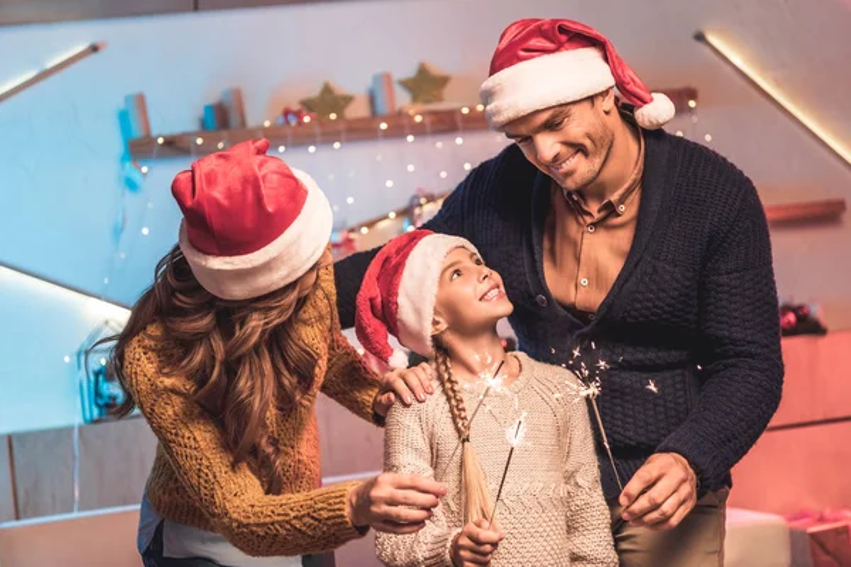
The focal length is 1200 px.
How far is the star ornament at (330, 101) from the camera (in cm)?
455.5
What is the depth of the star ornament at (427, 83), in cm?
464.8
